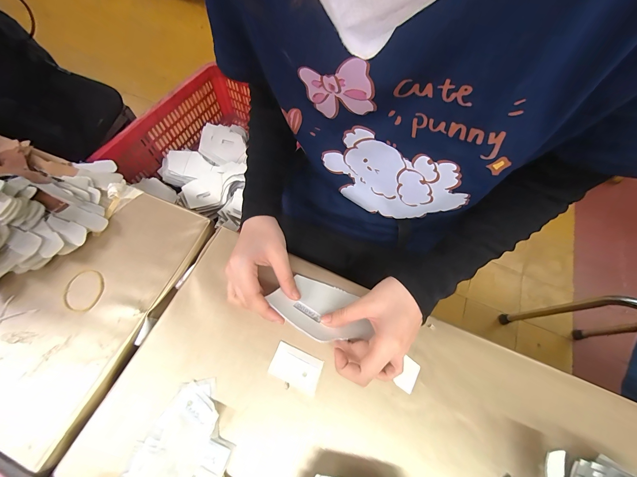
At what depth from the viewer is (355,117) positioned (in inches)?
11.04

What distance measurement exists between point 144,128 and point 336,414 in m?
0.773

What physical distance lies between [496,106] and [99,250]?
0.456 meters

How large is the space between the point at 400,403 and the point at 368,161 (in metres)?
0.270

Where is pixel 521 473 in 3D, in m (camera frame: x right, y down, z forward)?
(0.200, 0.232, 0.272)

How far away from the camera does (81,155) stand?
0.746 m

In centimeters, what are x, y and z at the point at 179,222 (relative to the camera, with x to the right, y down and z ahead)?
(-19.2, -2.2, 38.3)

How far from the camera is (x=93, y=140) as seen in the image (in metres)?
0.763

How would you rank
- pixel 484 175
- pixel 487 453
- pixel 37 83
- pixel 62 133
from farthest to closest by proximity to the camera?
pixel 62 133 → pixel 37 83 → pixel 487 453 → pixel 484 175

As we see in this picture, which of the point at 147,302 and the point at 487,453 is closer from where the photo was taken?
the point at 487,453

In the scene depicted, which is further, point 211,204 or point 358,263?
point 211,204

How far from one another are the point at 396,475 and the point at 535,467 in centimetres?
14.0

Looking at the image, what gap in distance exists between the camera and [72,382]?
11.71 inches

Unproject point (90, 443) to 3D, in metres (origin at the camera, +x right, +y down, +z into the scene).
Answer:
(-0.227, 0.205, 0.276)

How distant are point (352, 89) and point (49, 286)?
0.414 meters

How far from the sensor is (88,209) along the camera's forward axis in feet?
1.189

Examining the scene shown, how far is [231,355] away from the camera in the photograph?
31.4 cm

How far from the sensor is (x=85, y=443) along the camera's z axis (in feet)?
0.906

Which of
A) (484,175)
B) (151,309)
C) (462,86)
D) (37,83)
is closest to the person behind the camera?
(462,86)

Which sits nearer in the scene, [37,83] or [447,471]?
[447,471]

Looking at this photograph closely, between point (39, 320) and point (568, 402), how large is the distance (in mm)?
604

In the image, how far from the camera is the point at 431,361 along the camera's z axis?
0.314 metres

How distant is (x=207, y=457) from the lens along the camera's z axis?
26.6 centimetres
